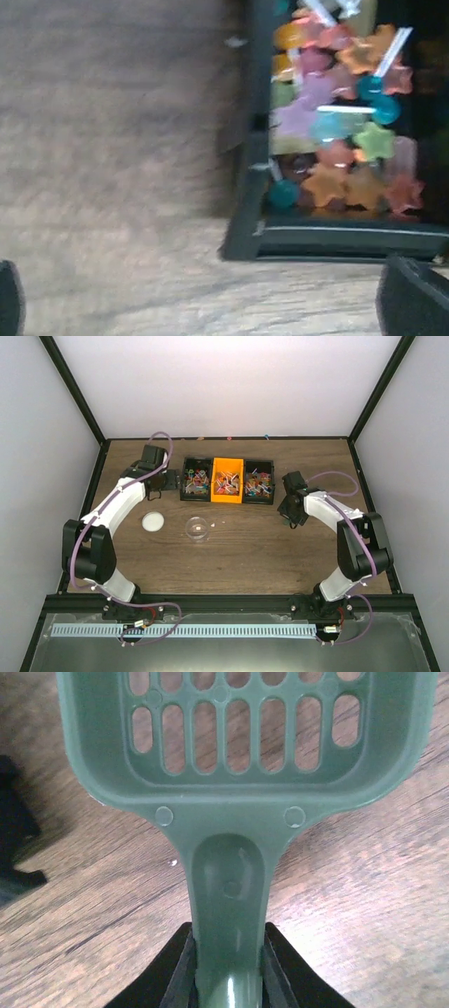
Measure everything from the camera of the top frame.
How far forward along the tool axis does the candies near column 334, row 126 sit relative to the gripper's fingertips? No need to be exact.
Answer: 6 inches
By how much, and which way, is the candies near column 334, row 126 off to the side of the gripper? No need to be exact.
Answer: 3 inches right
